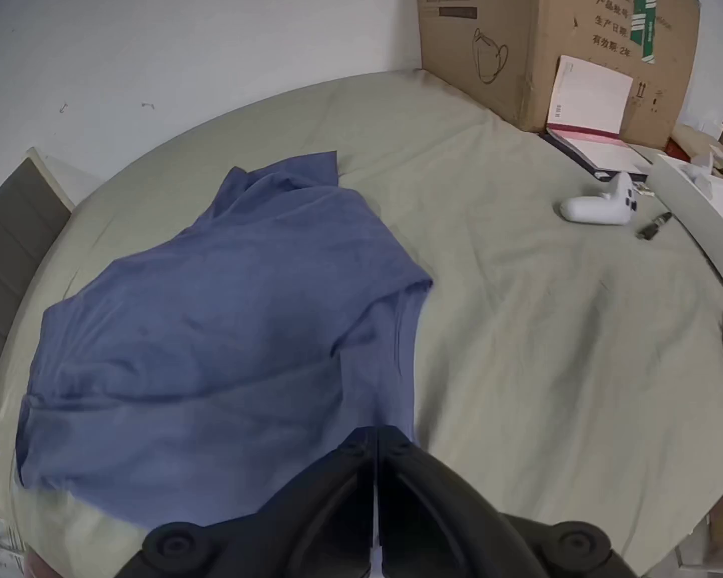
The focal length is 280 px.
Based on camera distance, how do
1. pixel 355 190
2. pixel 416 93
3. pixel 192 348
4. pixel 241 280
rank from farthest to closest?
pixel 416 93
pixel 355 190
pixel 241 280
pixel 192 348

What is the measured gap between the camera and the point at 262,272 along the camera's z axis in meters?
0.258

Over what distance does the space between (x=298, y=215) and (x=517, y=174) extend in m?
0.279

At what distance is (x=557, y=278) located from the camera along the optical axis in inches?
8.61

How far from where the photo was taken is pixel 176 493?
149 millimetres

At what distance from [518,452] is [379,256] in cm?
19.2

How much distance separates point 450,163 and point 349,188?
0.454 feet

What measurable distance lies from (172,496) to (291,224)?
0.908 feet

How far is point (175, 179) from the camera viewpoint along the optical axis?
494 mm

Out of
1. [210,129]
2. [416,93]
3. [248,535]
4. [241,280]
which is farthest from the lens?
[210,129]

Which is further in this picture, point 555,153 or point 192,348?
point 555,153

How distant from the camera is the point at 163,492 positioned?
0.487 feet

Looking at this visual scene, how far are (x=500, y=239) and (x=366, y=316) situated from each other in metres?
0.154

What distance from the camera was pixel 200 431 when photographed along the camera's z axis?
0.181 metres

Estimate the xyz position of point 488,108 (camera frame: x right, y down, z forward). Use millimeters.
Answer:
(261, -387, 485)

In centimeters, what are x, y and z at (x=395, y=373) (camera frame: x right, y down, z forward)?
(2.3, 5.8, 19.1)

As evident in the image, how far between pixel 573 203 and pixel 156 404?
46.6 cm

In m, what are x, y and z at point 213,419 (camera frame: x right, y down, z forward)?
(-0.118, 0.100, 0.188)

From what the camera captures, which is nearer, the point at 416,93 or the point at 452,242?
the point at 452,242

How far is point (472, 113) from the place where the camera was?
0.457 metres

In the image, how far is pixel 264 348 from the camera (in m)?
0.220

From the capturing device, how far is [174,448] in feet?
0.562
